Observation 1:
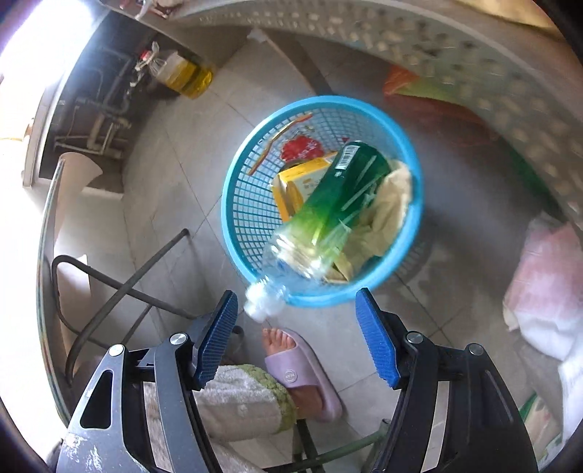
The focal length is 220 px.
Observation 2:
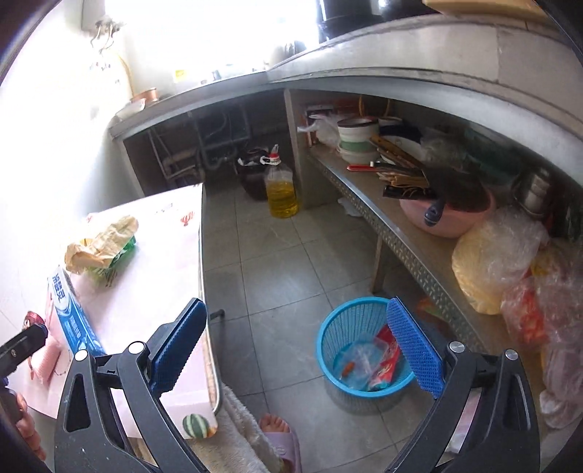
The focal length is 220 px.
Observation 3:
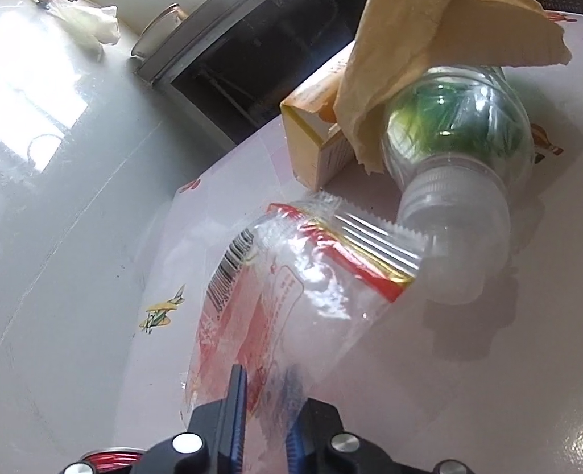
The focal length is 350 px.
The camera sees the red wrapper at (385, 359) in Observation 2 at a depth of 51 centimeters.
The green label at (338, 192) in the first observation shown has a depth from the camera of 16 centimeters.
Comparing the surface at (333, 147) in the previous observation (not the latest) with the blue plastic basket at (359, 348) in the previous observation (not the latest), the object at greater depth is the surface at (333, 147) in the previous observation (not the latest).
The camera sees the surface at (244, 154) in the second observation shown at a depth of 123 centimeters.
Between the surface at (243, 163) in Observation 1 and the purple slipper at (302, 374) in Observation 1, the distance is 37 centimeters.
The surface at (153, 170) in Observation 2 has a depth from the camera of 124 centimeters.
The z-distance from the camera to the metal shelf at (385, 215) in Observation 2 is 52 centimeters.
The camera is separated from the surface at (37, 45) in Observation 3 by 51 centimeters.
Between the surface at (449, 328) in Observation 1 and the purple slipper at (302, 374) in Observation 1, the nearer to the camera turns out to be the surface at (449, 328) in Observation 1.
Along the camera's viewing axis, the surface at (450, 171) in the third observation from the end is 30 centimeters out.
